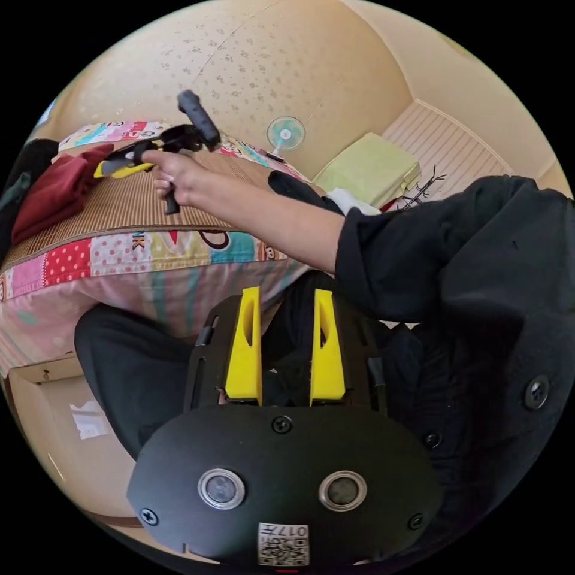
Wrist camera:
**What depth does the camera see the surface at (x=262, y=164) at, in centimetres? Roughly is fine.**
It's roughly 93 cm from the lens.

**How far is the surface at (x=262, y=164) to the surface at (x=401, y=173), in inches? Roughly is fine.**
Straight line: 68 in.

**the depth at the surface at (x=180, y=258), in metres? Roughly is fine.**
The depth is 0.25 m.

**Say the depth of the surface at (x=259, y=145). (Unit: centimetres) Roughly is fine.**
It's roughly 129 cm from the lens.

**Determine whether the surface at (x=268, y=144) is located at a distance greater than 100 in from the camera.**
Nope

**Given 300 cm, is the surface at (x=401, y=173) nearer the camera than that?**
Yep

